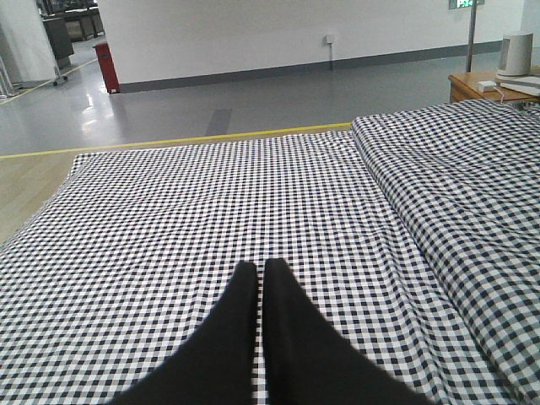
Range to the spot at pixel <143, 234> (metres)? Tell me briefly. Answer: The z-distance from the camera to the spot at pixel <143, 234> is 1.027m.
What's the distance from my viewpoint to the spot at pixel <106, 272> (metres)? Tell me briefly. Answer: Relative to the camera, the spot at pixel <106, 272> sits at a depth of 0.910m.
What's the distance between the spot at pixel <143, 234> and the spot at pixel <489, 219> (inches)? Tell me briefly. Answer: From the spot at pixel <143, 234> to the spot at pixel <489, 219> it is 29.6in.
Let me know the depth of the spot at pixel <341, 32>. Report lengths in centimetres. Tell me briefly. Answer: The distance between the lens and the spot at pixel <341, 32> is 428.9cm.
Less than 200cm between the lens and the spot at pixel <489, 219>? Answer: yes
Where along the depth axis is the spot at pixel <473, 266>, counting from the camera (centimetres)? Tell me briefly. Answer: Relative to the camera, the spot at pixel <473, 266> sits at a depth of 67.4cm.
